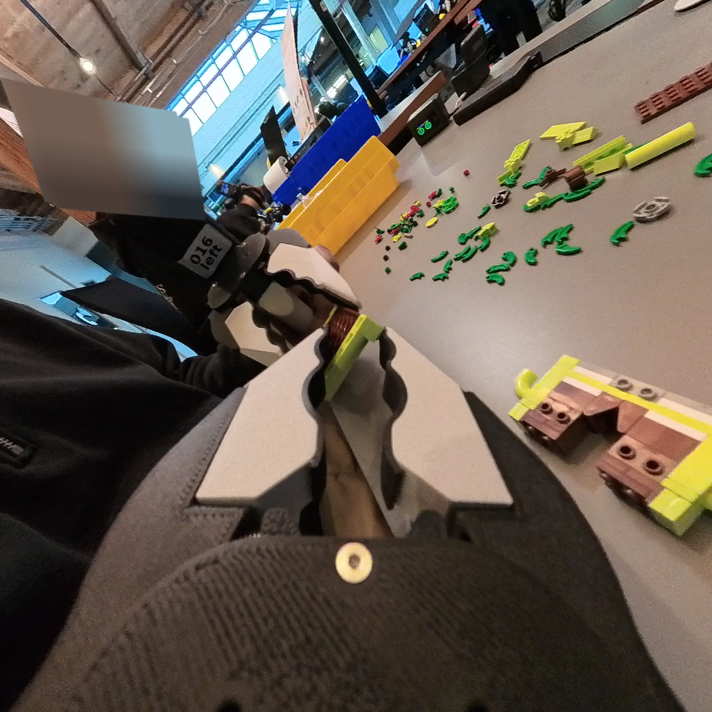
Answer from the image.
As seen in the photo, which lies farther from the camera: the surface at (4, 609) or the yellow bin near (346, 204)?
1) the surface at (4, 609)
2) the yellow bin near (346, 204)
2
Is the separation between the surface at (653, 366) and the camera under 6.2 cm?
1) No
2) Yes
1
Compute the depth of the surface at (458, 342) in camera coordinates.
1) 44.3 cm
2) 22.7 cm
3) 86.6 cm
4) 169.3 cm
2
For this image, determine the depth of the surface at (170, 419).
1) 26.8 cm
2) 13.2 cm
1
How far is the surface at (490, 189) from where the picture was taken?
1) 34.4 cm
2) 16.3 cm
1
